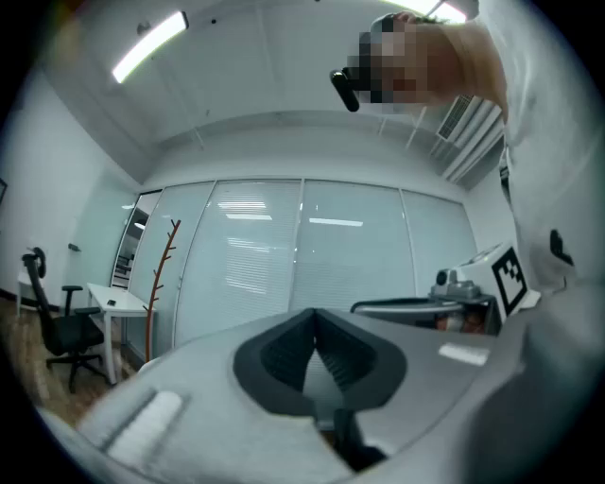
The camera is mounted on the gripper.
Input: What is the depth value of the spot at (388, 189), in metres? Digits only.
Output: 1.385
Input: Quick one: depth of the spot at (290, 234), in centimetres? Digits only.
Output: 125.2
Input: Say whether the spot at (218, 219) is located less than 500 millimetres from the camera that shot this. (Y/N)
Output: N.
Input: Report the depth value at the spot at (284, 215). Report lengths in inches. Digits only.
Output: 52.0
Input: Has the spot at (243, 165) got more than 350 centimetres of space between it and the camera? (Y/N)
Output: N.
